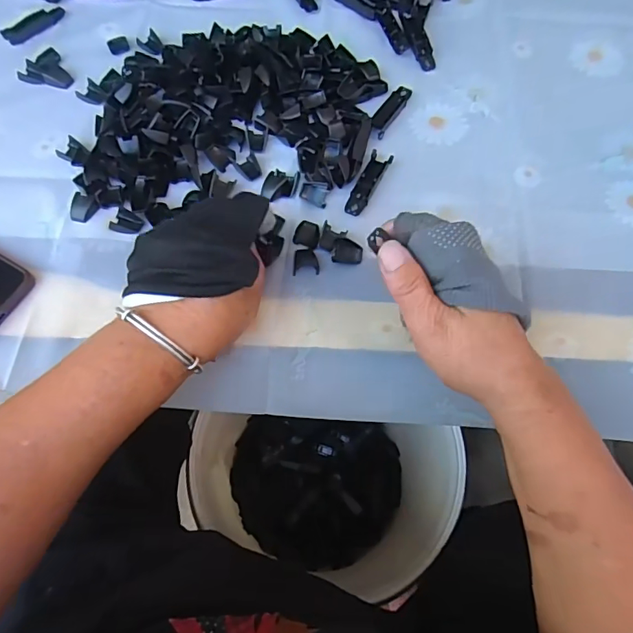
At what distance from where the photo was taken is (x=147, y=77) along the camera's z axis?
0.413 meters

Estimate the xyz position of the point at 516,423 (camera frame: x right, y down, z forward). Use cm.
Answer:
(10.9, 5.8, 26.1)

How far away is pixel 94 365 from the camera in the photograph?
0.266 meters

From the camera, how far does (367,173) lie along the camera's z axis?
15.40 inches

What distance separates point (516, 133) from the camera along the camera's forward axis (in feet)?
1.346

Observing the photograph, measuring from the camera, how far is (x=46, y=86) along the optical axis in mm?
446

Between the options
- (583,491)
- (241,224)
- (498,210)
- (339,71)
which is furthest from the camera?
(339,71)

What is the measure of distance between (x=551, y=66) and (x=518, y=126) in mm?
87

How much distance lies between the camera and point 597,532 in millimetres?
249

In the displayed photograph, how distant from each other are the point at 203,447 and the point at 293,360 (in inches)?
9.24

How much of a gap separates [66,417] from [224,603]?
0.622 ft

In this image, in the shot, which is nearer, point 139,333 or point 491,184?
point 139,333

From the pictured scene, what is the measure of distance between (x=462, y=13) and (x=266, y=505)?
64.6cm

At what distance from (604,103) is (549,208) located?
0.439 feet

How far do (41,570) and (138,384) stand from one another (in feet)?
0.586

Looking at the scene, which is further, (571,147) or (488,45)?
(488,45)

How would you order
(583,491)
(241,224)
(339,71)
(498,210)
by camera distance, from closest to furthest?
(583,491)
(241,224)
(498,210)
(339,71)

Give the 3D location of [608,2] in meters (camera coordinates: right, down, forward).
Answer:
(0.300, -0.322, 0.488)

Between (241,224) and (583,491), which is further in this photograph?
(241,224)

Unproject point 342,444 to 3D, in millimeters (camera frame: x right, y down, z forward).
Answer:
(39, 197, 734)

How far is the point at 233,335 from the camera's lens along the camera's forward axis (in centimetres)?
30.7

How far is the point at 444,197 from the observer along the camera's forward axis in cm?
39.1

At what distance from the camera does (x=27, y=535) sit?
0.790 feet
